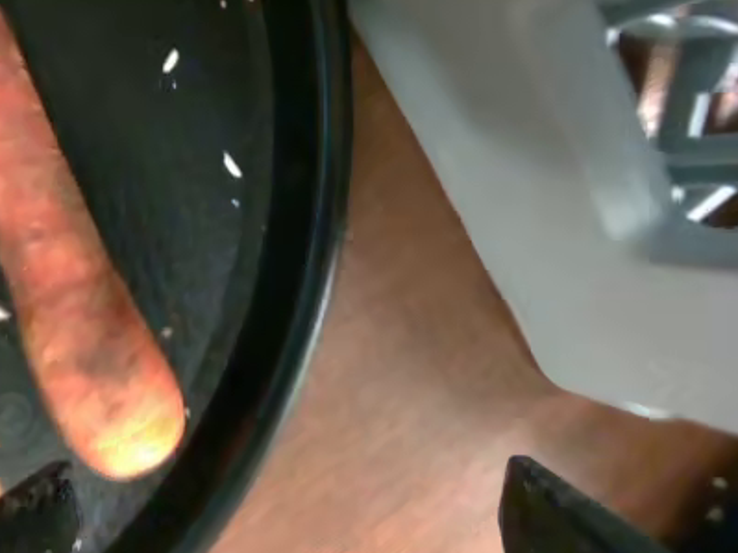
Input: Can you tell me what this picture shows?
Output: A close-up of a brown surface with a round black dish holding a long reddish-orange, sausage-like item, beside a grey plastic-looking object with openings, with dark gripper tips at the bottom edge.
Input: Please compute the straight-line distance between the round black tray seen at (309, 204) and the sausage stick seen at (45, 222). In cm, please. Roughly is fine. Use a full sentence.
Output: The straight-line distance between the round black tray seen at (309, 204) and the sausage stick seen at (45, 222) is 6 cm.
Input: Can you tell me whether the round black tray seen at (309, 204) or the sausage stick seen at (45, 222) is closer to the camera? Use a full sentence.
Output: Comparing how far the round black tray seen at (309, 204) and the sausage stick seen at (45, 222) are from the camera, the nearer is the sausage stick.
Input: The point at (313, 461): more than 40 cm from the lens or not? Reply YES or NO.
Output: NO
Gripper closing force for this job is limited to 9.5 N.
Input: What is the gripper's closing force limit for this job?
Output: The closing force limit is 9.5 N.
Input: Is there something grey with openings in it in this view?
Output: Yes, at the upper right.
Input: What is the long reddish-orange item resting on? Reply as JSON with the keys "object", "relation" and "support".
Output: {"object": "long reddish-orange item", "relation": "on", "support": "round black dish"}
